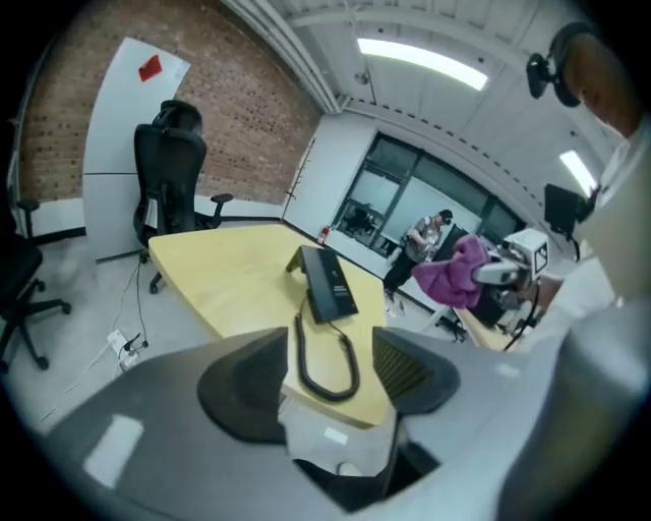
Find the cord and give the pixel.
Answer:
(353, 372)

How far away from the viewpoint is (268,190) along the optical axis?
2353 mm

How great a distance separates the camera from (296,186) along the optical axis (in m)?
2.735

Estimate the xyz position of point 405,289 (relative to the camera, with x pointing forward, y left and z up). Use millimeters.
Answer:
(2411, -1328, -536)

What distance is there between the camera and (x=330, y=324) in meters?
0.291

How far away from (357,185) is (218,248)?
8.929 ft

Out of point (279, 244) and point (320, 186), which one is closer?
point (279, 244)

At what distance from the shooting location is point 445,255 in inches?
35.77

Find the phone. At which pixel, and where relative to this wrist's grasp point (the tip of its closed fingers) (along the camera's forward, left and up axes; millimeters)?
(329, 285), offset (216, 3, -6)

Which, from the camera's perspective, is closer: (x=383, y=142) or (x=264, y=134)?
(x=264, y=134)

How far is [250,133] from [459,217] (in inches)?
132.42

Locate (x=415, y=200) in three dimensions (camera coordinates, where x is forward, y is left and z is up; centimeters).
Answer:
(232.0, -150.7, 96.5)

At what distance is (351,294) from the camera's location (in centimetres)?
35.0

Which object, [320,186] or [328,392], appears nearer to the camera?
[328,392]

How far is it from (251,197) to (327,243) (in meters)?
1.518

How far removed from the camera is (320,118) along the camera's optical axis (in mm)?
2275

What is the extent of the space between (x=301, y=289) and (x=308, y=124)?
9.769 feet

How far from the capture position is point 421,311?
218.8 cm

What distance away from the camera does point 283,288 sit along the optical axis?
330 millimetres
